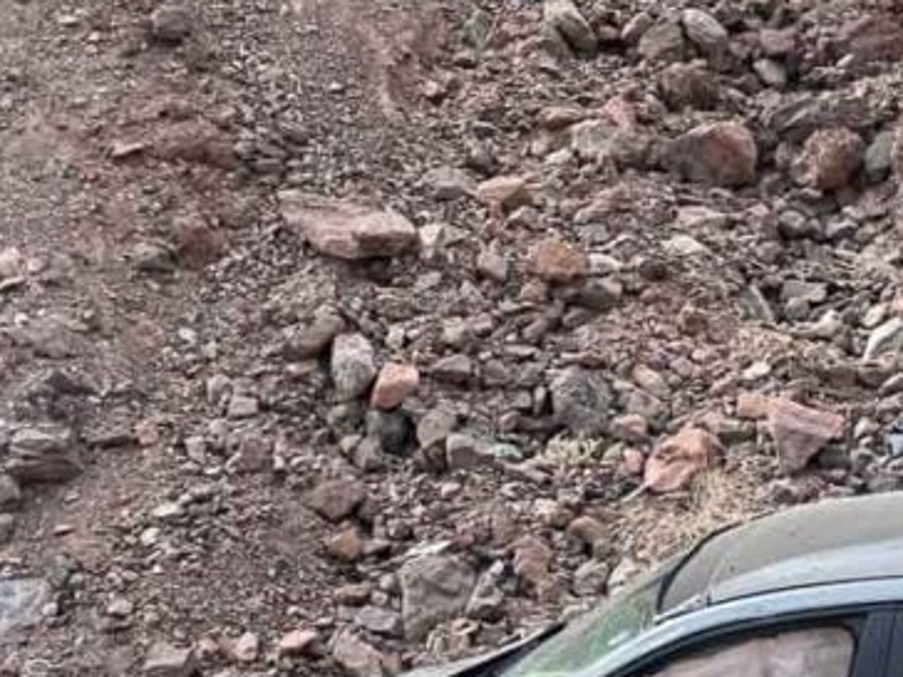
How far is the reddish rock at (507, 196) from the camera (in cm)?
1096.1
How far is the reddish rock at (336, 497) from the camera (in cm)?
903.1
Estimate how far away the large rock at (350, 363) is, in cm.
957.0
